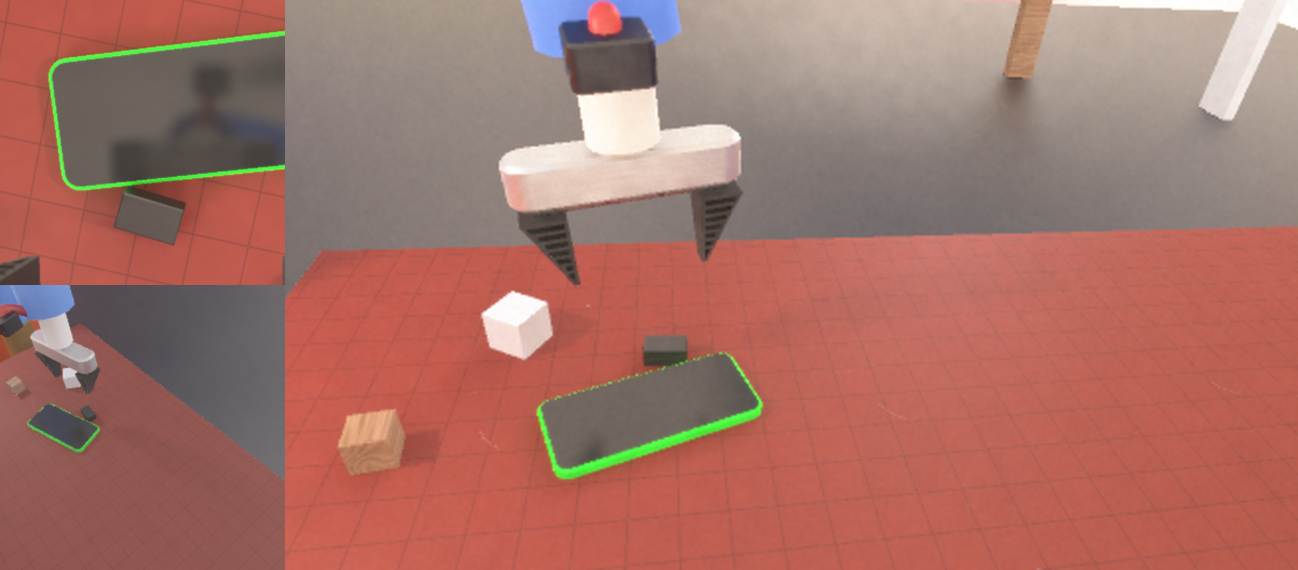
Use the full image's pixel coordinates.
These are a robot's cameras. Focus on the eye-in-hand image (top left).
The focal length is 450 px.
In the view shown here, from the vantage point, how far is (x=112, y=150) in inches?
9.22

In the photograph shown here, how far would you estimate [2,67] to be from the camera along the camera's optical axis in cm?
24.6

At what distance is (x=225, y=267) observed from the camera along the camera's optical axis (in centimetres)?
24.2

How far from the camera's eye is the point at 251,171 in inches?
8.90

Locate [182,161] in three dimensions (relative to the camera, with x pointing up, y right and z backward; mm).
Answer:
(-10, 21, -230)

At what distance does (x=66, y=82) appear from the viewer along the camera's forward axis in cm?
23.3

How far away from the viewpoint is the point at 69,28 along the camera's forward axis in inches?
9.35

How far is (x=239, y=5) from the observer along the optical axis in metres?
0.223

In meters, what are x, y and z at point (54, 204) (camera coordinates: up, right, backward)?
(-0.033, -0.046, -0.251)

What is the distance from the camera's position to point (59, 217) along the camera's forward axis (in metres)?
0.252

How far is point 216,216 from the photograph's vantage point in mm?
239
